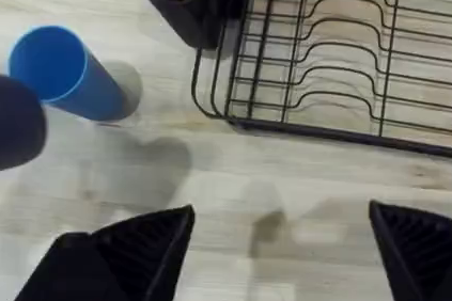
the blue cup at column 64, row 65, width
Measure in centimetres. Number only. 6
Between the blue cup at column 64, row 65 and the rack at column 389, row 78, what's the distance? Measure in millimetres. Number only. 364
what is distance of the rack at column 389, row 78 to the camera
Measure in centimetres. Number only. 45
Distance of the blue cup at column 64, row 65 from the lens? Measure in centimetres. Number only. 43
